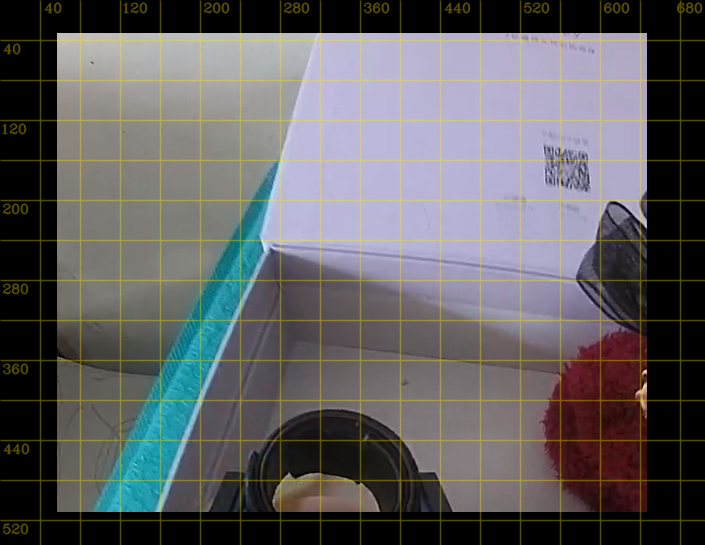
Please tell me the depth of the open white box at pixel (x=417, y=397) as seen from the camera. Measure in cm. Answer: 19.2 cm
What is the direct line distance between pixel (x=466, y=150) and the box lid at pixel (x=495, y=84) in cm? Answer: 3.9 cm
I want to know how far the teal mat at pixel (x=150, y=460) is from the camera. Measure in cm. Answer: 18.1 cm
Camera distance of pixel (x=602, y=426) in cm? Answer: 14.5 cm
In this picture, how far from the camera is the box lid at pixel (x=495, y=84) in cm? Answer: 18.8 cm
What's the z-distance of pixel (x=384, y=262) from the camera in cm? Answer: 16.7 cm
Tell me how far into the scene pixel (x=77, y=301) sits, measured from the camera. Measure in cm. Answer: 61.4 cm
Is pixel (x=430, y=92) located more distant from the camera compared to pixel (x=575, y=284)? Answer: Yep
